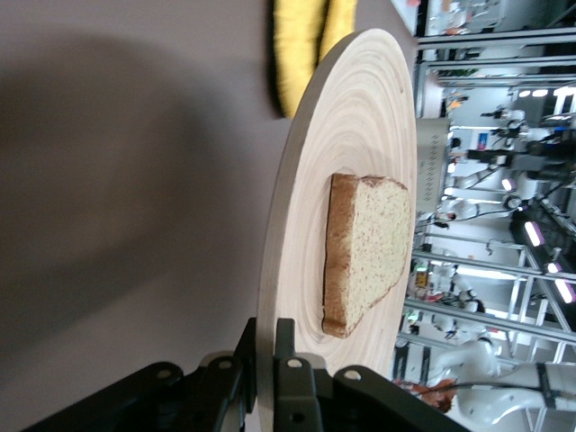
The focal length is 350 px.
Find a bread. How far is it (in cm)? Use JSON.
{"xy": [369, 242], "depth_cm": 25.8}
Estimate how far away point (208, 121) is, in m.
0.278
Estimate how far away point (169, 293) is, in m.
0.261
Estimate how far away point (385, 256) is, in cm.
29.1
